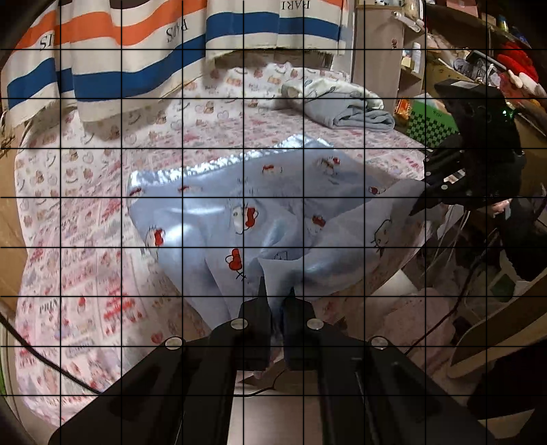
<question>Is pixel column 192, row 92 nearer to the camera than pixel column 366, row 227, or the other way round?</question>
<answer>pixel column 366, row 227</answer>
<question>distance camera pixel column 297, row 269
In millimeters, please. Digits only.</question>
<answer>108</answer>
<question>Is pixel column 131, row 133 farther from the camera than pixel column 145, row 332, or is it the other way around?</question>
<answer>pixel column 131, row 133</answer>
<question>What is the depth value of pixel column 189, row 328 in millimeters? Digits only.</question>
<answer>136</answer>
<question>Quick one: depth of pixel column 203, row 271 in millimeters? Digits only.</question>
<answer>158</answer>
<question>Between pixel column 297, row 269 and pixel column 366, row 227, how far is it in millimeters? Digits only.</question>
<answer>52</answer>
